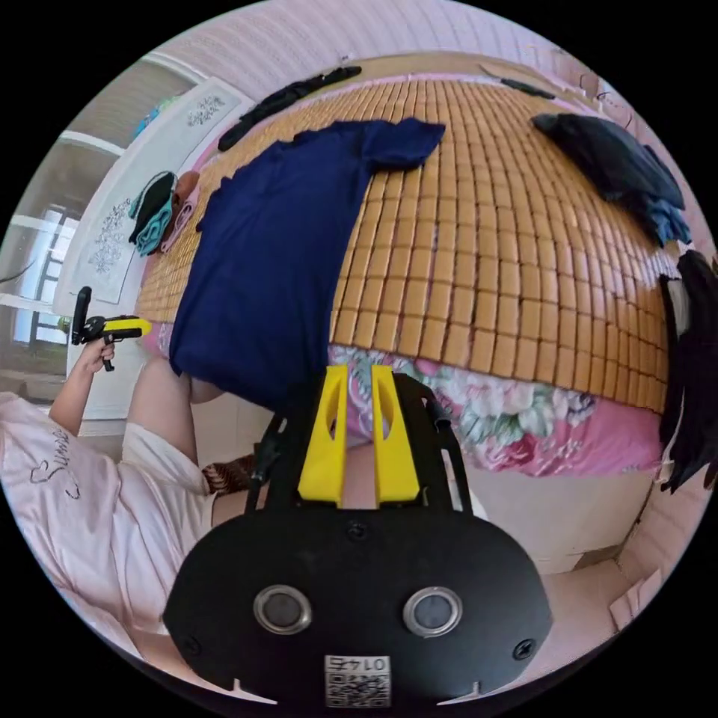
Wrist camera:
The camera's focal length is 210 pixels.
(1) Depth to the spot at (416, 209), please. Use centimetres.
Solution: about 23 cm
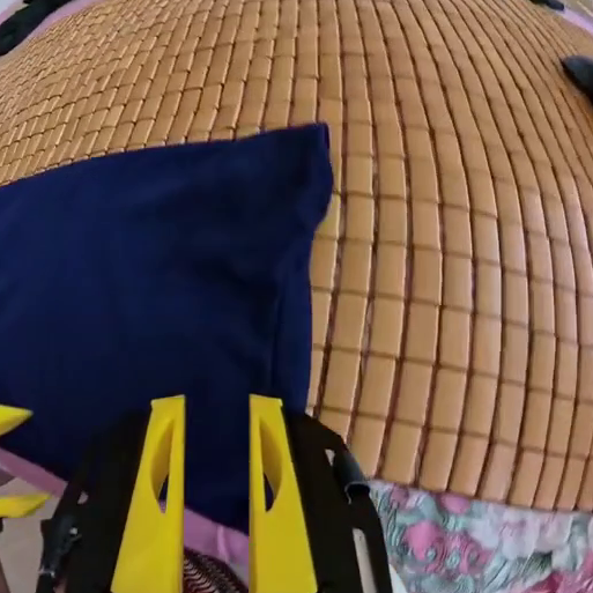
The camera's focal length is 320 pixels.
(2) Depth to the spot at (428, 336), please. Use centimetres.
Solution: about 23 cm
